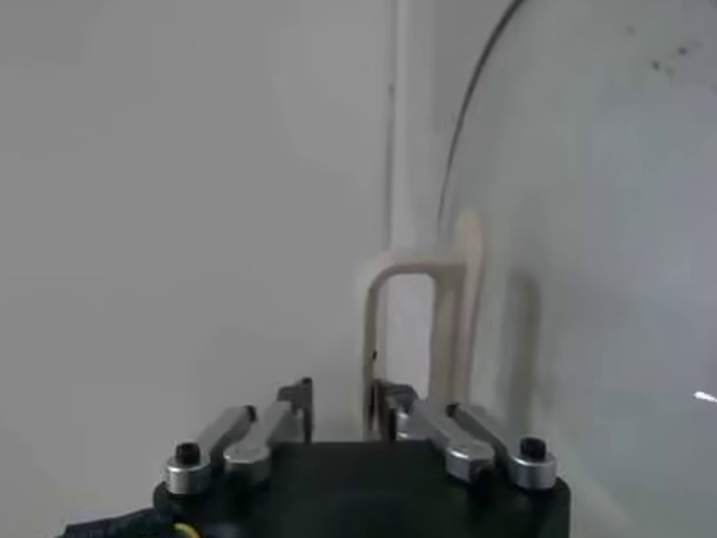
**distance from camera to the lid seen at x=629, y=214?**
6.5 in

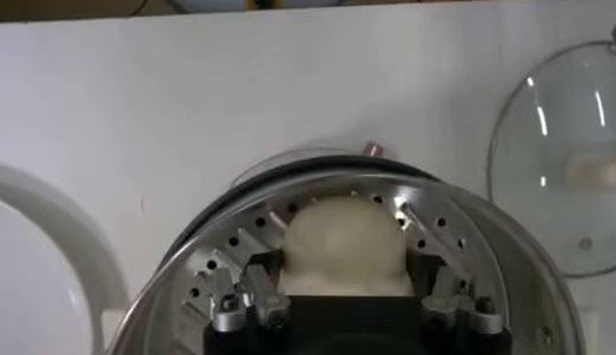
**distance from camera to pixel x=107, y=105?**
15.6 in

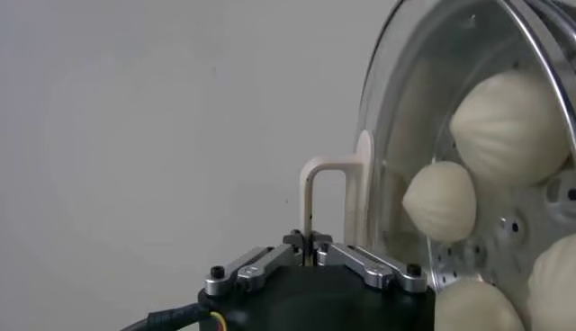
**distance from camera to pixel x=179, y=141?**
20.8 in

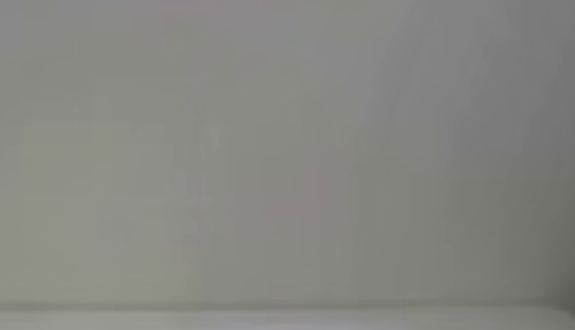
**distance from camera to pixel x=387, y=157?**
28.1 in

